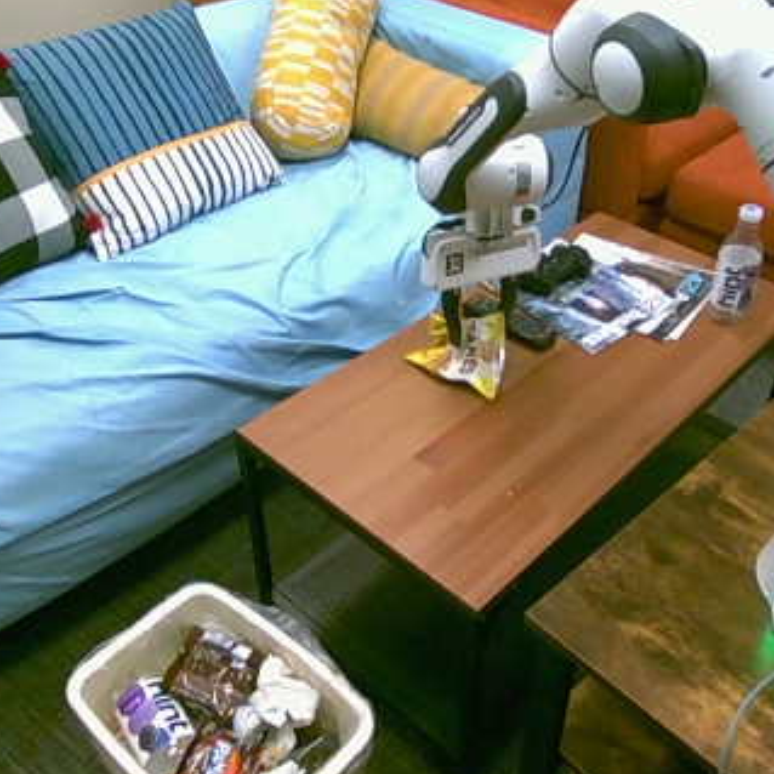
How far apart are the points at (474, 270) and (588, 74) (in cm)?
42.8
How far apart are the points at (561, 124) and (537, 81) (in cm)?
6.0
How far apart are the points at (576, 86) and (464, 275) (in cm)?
40.6
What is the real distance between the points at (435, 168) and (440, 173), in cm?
1.1
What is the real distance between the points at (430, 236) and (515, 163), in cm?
17.5
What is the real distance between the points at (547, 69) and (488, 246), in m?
0.381
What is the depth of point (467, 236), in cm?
136.0
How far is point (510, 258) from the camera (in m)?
1.418
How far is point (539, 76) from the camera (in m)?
1.059
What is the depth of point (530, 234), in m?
1.424
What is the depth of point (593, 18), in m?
0.979
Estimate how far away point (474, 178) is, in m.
1.193
